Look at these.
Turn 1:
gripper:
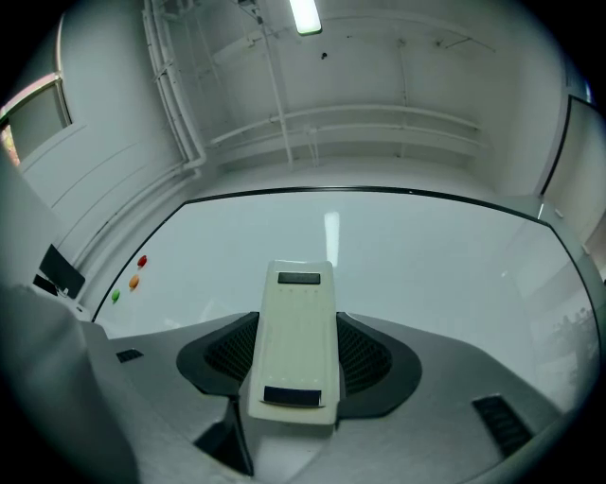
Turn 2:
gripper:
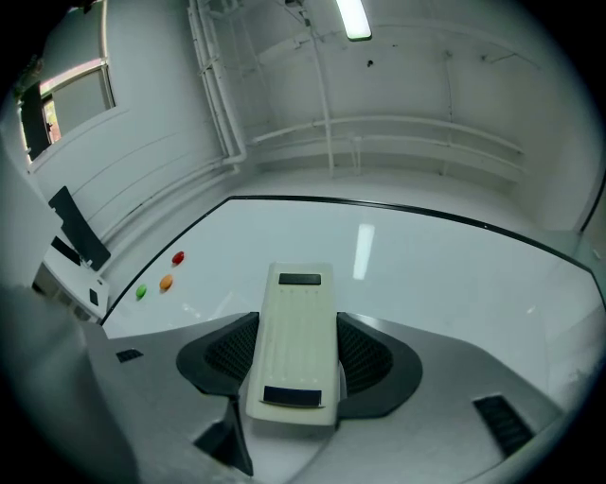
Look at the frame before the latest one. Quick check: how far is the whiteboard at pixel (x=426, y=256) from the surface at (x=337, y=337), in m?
The distance from the whiteboard at pixel (x=426, y=256) to the surface at (x=337, y=337) is 0.13m.
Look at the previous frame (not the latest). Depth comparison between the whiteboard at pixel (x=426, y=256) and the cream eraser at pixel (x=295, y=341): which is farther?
Out of the whiteboard at pixel (x=426, y=256) and the cream eraser at pixel (x=295, y=341), the one further from the camera is the whiteboard.
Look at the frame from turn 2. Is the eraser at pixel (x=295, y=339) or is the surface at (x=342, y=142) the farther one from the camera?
As for the eraser at pixel (x=295, y=339) and the surface at (x=342, y=142), the farther away is the surface at (x=342, y=142).
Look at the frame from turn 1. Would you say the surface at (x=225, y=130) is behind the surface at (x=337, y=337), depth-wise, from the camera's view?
yes
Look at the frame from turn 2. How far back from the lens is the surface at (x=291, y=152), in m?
The surface at (x=291, y=152) lies at roughly 1.87m from the camera.
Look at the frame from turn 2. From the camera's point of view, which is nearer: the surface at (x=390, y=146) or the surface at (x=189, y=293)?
Of the surface at (x=390, y=146) and the surface at (x=189, y=293), the one in front from the camera's view is the surface at (x=189, y=293).
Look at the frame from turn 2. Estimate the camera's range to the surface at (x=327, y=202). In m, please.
The depth of the surface at (x=327, y=202) is 0.27m.
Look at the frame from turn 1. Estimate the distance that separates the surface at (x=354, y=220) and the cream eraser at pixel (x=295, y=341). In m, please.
The vector from the surface at (x=354, y=220) to the cream eraser at pixel (x=295, y=341) has a length of 0.16m.
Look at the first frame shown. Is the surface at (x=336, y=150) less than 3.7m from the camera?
yes
